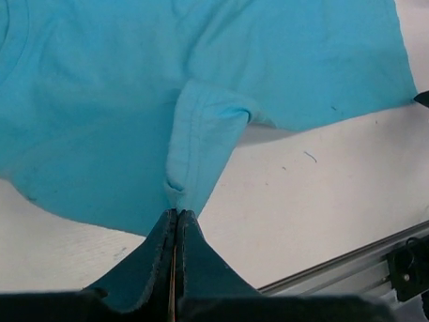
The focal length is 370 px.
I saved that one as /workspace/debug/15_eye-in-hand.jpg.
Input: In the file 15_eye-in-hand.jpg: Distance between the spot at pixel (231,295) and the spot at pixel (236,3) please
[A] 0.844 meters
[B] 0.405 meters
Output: B
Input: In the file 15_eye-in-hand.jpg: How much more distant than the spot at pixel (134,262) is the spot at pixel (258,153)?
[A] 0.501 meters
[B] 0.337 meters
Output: B
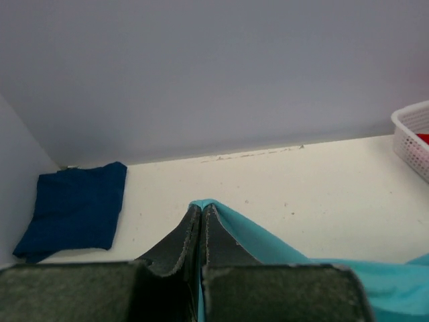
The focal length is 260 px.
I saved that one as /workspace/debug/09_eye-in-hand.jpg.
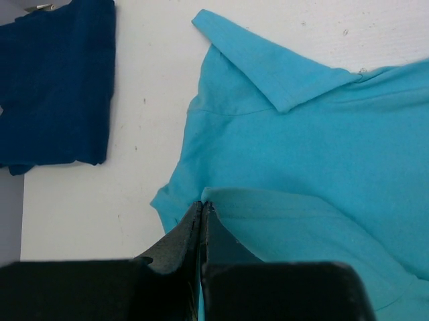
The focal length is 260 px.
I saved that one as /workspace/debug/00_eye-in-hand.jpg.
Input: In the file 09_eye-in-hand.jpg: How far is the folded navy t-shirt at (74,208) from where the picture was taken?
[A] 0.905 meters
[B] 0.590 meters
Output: B
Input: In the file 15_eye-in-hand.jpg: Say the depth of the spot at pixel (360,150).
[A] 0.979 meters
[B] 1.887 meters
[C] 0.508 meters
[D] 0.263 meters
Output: C
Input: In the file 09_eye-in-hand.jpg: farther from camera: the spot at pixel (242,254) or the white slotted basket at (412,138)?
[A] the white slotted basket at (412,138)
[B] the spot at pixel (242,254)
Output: A
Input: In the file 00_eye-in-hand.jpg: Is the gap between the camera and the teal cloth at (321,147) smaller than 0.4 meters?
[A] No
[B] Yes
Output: B
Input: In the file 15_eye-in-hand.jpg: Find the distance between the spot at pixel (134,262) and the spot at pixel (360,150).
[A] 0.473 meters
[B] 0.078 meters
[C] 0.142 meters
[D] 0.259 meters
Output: A
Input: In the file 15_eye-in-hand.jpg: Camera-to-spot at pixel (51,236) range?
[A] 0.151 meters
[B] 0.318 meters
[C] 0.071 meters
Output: B
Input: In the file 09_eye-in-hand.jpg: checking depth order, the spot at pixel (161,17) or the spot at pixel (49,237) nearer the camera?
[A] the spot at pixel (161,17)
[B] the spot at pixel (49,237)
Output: A
